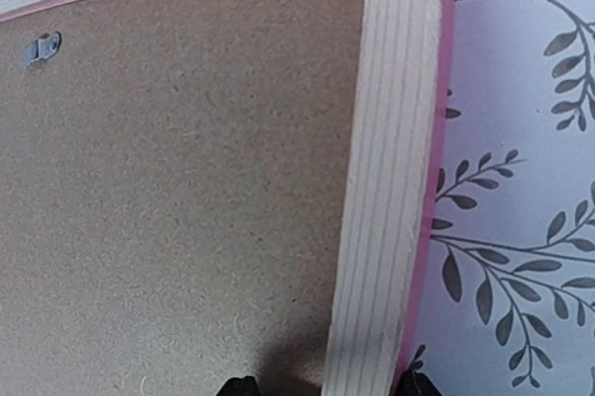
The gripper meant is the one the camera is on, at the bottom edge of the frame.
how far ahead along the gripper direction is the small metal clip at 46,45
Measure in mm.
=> 73
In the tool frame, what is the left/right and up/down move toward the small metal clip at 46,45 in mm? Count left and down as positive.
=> [+99, -76]
